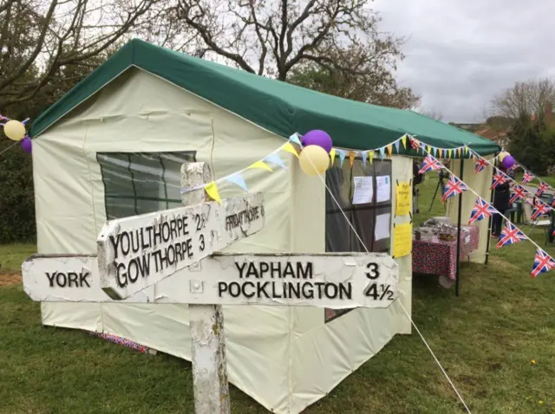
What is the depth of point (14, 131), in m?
4.082
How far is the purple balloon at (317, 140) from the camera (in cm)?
261.7
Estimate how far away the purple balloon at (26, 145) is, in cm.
435.2
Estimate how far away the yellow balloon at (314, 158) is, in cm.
251.0
